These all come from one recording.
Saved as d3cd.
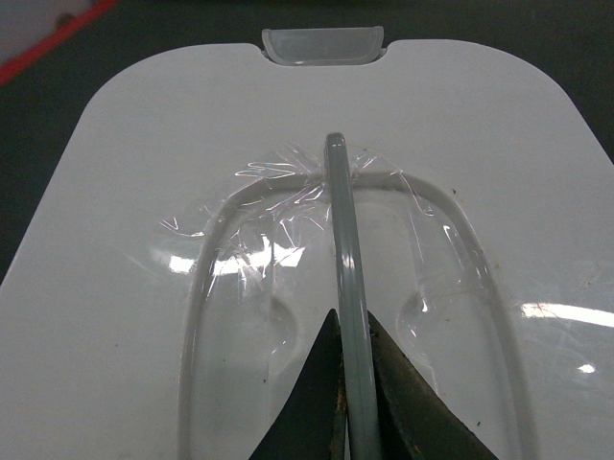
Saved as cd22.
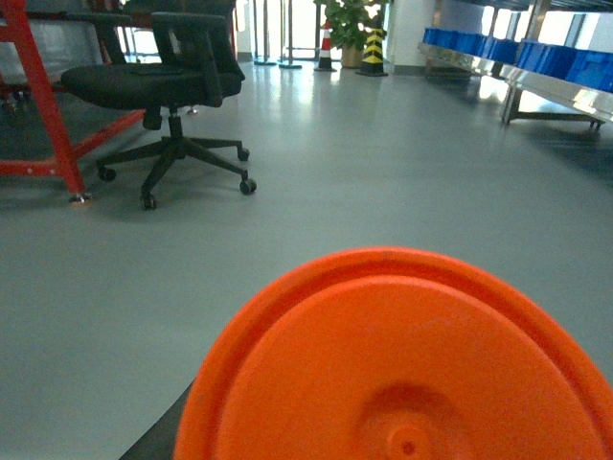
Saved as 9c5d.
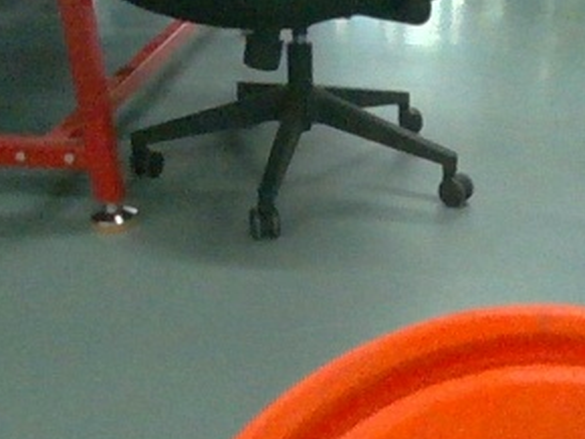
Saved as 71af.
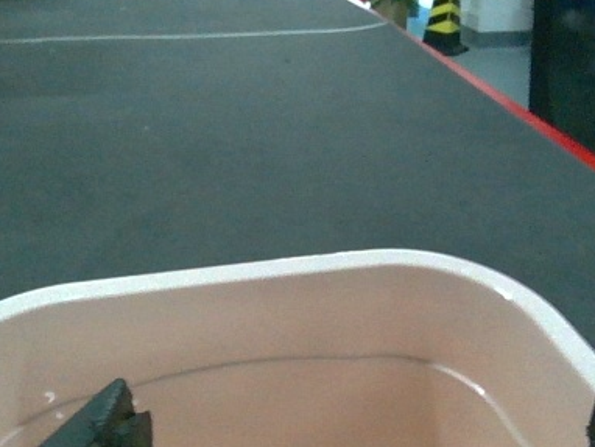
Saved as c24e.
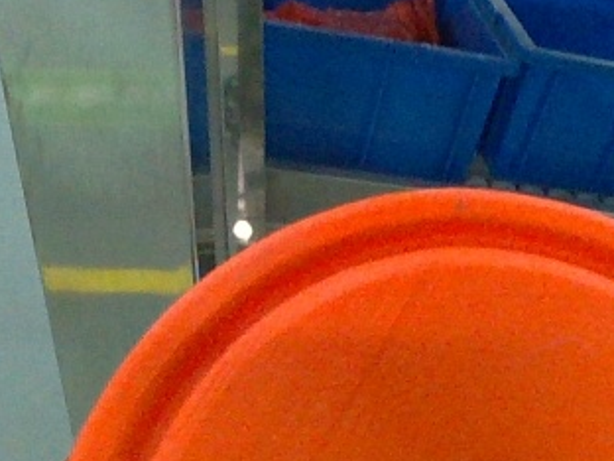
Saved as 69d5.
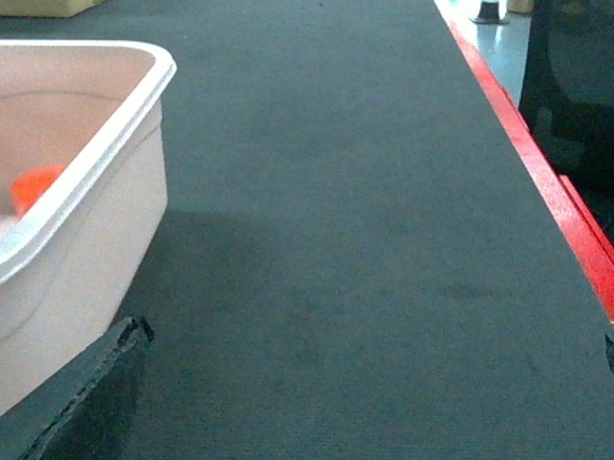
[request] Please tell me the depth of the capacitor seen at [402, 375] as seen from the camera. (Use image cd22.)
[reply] 87 millimetres
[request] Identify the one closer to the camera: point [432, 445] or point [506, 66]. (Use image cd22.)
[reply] point [432, 445]
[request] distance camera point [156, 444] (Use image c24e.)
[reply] 79 millimetres
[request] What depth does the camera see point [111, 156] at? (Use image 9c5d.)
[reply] 1428 millimetres
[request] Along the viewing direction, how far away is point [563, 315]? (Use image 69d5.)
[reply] 413 millimetres
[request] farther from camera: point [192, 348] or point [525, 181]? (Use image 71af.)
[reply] point [525, 181]
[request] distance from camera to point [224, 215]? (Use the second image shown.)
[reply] 1380 millimetres
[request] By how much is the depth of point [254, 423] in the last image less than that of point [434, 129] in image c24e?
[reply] 568 millimetres
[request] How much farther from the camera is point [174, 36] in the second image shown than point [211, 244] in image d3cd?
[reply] 1454 millimetres
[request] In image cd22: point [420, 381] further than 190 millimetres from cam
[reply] no
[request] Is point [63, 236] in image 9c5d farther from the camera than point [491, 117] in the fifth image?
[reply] yes
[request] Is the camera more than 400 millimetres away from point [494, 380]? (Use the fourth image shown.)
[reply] no
